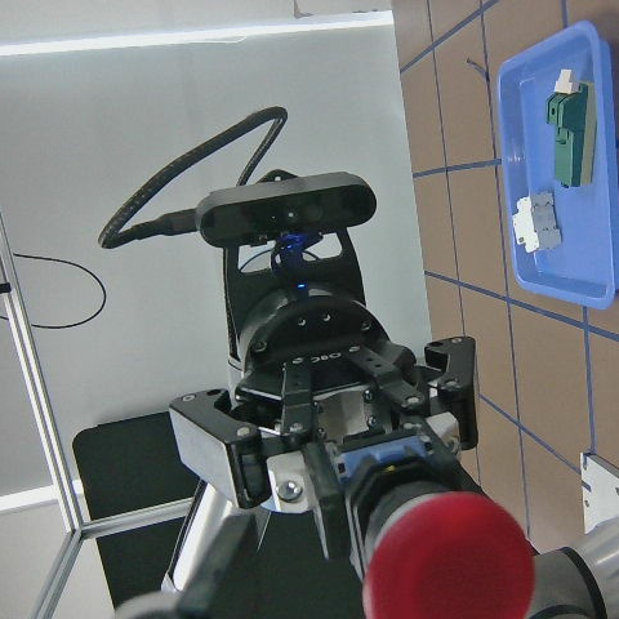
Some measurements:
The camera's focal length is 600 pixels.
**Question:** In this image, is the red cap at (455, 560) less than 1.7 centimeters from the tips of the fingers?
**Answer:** No

